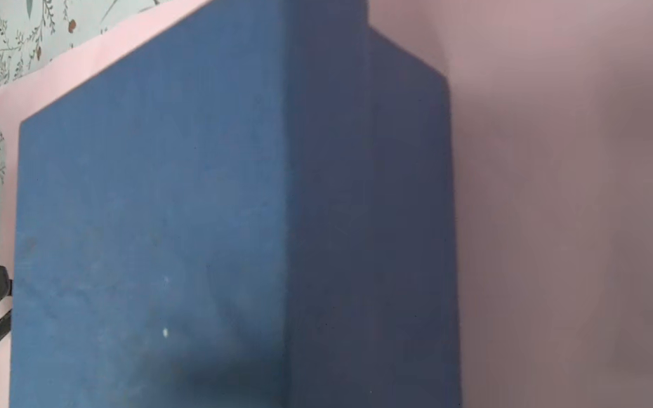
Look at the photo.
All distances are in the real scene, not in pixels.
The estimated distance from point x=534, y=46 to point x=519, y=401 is 8.4 cm.
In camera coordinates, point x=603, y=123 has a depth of 12.9 cm.
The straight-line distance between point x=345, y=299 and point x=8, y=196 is 37.6 cm.
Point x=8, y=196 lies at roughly 34.9 cm from the camera.
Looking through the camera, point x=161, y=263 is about 9.8 cm away.
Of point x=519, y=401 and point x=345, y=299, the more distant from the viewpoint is point x=519, y=401.
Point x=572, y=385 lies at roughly 12.5 cm from the camera.
